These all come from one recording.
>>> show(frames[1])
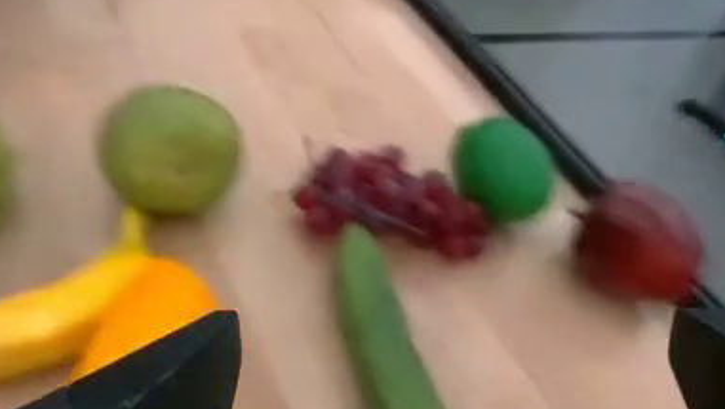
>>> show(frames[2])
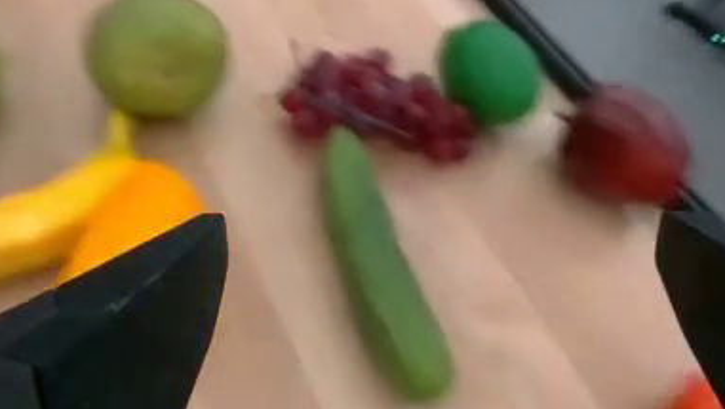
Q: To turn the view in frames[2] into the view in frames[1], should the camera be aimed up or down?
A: up
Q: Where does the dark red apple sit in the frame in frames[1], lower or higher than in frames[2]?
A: lower
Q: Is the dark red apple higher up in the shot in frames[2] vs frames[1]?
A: yes
